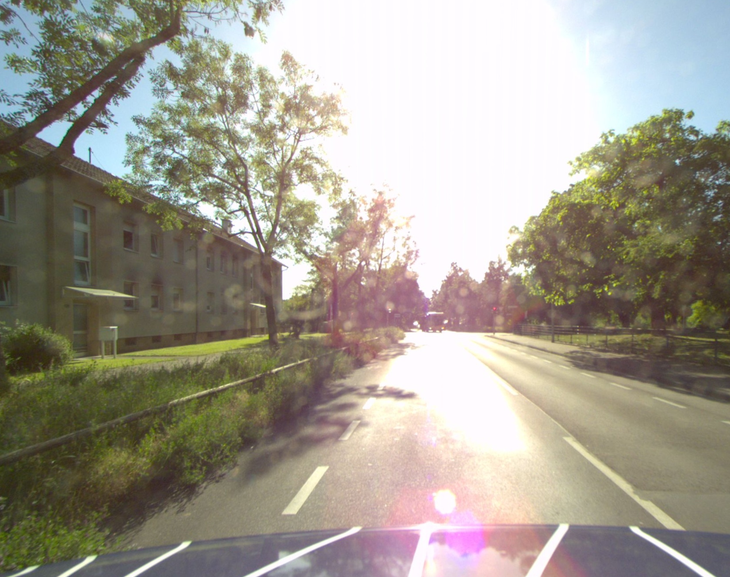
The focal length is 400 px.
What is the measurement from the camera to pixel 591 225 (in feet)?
68.2

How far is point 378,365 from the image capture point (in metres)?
15.2

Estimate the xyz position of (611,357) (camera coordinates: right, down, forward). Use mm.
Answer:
(10615, 2904, 15637)

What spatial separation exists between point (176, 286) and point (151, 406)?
20.6 metres

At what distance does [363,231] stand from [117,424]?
1823 cm

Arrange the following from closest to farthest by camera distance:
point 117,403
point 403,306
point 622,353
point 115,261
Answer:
point 117,403
point 622,353
point 115,261
point 403,306

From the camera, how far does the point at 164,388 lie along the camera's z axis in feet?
23.0

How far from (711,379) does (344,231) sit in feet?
57.6

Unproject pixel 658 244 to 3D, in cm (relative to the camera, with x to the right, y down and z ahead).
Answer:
(937, -142, 1164)

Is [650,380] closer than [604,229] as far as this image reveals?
Yes

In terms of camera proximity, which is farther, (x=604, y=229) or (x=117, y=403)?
(x=604, y=229)

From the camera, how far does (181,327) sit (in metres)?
24.8

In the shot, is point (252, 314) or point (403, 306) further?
point (403, 306)

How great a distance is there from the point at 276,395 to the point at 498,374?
274 inches

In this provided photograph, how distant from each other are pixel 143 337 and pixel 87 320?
3.49 m

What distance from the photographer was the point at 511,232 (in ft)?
81.2

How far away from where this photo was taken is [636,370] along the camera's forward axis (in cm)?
1149

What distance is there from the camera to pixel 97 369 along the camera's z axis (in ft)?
45.4

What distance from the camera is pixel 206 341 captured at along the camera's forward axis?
2776cm

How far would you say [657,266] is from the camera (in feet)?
40.2

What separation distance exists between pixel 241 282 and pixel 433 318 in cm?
4267

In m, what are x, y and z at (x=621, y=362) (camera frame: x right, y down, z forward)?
(9.80, 2.78, 13.79)

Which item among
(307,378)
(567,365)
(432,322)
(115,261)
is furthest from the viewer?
(432,322)
